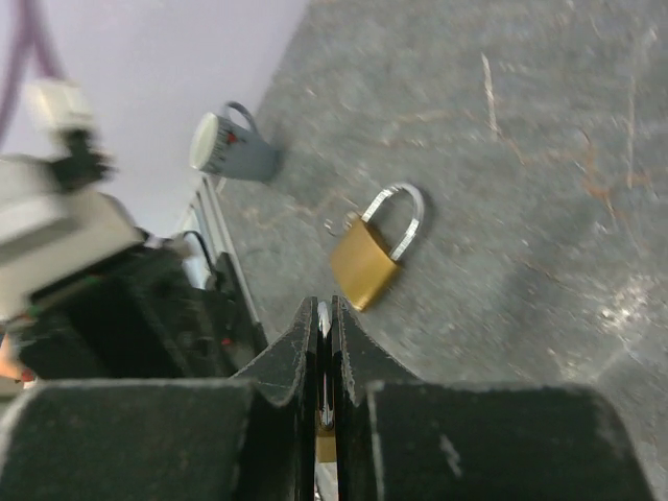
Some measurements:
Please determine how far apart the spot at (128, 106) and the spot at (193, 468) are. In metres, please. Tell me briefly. Approximately 0.69m.
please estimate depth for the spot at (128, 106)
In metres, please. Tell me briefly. Around 0.61m.
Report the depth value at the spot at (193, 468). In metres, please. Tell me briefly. 0.03m.
